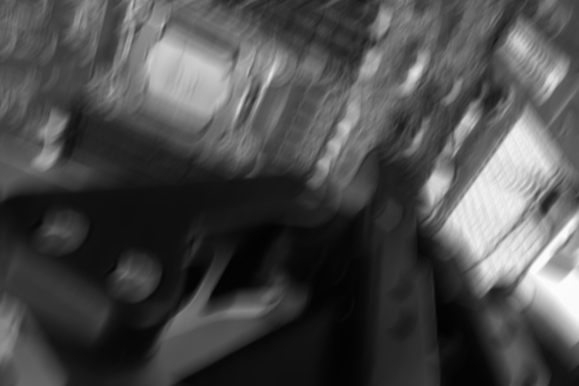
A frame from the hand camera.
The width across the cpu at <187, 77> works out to five centimetres.
